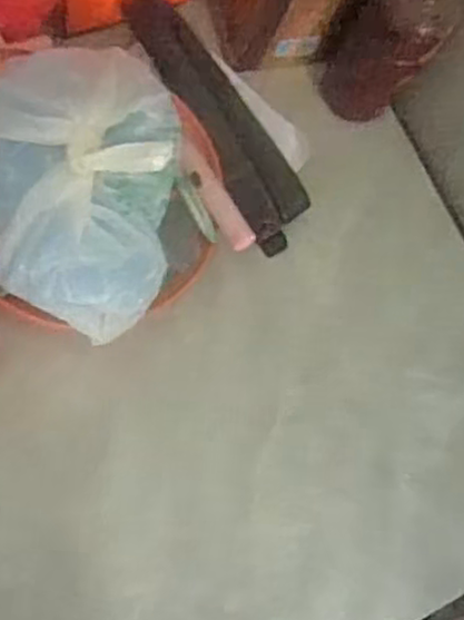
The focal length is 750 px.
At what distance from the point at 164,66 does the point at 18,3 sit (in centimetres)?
17.9

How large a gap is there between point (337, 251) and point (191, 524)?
0.35 metres

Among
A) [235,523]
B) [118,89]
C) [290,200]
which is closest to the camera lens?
[118,89]

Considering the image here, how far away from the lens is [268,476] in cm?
80.2

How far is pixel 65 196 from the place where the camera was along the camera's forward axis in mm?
674

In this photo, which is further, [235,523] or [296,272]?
[296,272]

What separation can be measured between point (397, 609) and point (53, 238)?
0.53m

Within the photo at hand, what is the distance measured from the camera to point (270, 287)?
862mm

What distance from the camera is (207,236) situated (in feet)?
2.65

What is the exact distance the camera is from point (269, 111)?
0.91 m

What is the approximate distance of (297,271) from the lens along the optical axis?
2.873 feet

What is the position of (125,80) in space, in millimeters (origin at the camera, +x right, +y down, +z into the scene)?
(-100, -206, 718)

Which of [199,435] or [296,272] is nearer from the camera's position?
[199,435]

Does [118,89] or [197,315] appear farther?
[197,315]

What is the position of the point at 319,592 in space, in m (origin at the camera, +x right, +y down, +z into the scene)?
(0.094, 0.301, 0.783)

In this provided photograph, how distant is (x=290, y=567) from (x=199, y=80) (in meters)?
0.53

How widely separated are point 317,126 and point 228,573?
0.52 m

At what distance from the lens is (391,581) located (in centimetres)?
80.2

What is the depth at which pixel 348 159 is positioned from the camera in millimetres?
913

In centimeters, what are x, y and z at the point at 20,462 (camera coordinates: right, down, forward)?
(-21.5, 15.5, 73.3)

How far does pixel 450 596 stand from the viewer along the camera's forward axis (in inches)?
32.00

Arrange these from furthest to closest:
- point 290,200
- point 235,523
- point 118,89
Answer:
point 290,200 → point 235,523 → point 118,89

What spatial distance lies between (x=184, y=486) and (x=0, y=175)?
357mm
